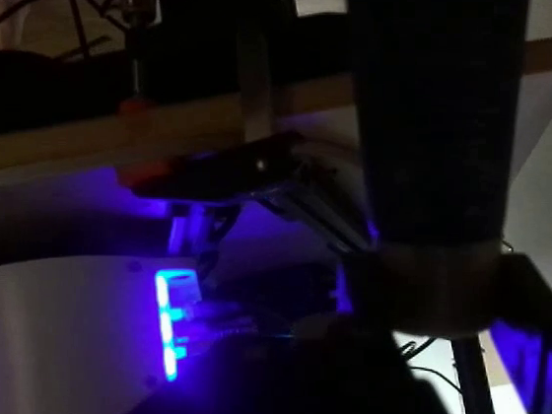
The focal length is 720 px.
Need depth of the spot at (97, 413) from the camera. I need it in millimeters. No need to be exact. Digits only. 467
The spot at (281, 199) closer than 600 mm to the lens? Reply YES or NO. YES
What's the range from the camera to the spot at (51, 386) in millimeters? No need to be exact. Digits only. 468
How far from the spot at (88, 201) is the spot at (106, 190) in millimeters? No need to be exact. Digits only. 21
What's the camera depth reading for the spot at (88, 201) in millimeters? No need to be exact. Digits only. 459
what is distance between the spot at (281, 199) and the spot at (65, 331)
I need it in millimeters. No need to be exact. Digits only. 170
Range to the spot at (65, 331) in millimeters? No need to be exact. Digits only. 475
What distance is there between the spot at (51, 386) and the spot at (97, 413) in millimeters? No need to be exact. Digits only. 34
